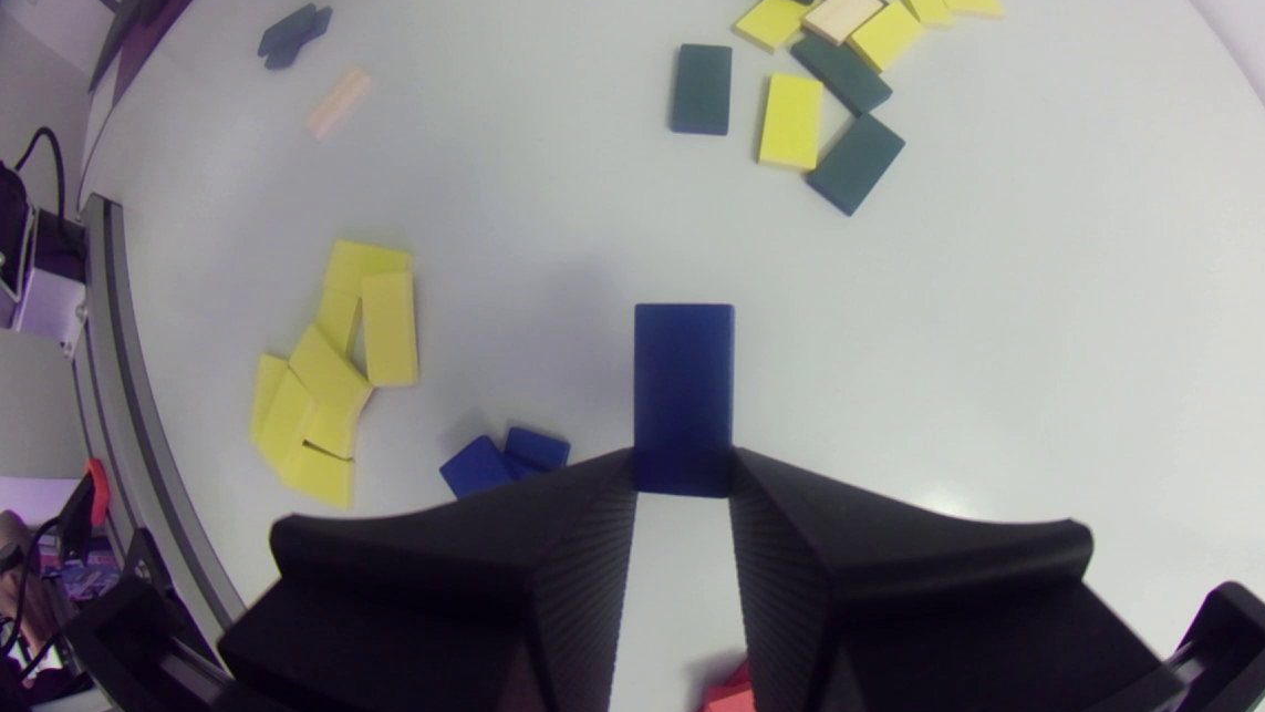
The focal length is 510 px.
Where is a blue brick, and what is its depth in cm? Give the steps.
Pixel: (683, 385)
Edge pixels: (682, 495), (684, 303)
Apparent span = √((684 - 682)² + (495 - 303)²) = 192 px
Physical span ≈ 4.7 cm
Depth = focal length · physical span / apparent span = 510 · 4.7 / 192 = 12.5 cm
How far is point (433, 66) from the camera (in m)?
0.191
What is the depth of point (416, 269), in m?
0.175
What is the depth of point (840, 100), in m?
0.183
